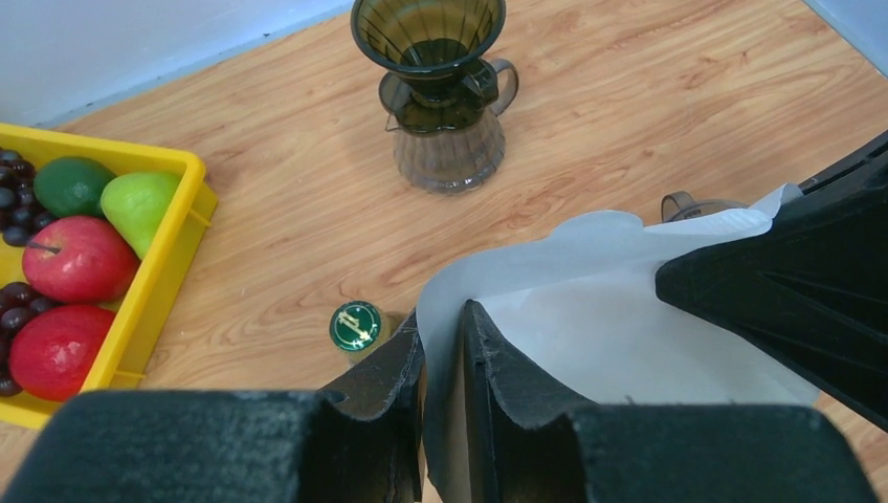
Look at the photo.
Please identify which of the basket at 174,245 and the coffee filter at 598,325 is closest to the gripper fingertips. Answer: Closer one's the coffee filter.
